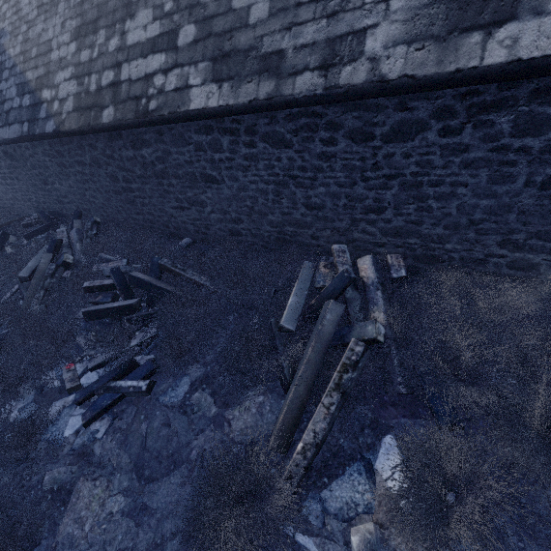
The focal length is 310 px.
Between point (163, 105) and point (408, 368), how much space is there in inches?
194

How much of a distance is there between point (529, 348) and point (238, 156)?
4.48 metres

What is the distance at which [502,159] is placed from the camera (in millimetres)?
3316

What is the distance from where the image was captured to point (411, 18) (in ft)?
9.91

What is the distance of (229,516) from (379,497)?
1.49m

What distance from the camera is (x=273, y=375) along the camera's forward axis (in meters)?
4.17

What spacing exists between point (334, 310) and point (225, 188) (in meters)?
2.94

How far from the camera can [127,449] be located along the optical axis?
4044 millimetres

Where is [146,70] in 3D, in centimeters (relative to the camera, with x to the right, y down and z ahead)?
(-204, -322, 487)

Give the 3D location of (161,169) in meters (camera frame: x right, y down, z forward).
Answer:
(-2.17, -2.01, 5.87)

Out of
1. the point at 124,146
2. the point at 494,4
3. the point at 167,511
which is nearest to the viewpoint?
the point at 494,4

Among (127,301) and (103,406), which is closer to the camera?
(103,406)

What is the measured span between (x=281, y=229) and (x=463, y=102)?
122 inches

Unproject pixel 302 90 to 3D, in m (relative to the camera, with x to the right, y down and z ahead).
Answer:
(0.29, -2.06, 3.53)

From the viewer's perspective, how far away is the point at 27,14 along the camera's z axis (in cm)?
690

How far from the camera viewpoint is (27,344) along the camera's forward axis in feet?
18.6

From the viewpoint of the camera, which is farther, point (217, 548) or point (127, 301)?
point (127, 301)

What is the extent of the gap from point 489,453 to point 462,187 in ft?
9.39

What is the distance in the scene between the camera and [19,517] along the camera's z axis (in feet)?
11.8

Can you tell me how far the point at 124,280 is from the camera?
596 centimetres

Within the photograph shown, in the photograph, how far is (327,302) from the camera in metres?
4.19

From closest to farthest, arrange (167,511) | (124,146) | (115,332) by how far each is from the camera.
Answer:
(167,511) < (115,332) < (124,146)
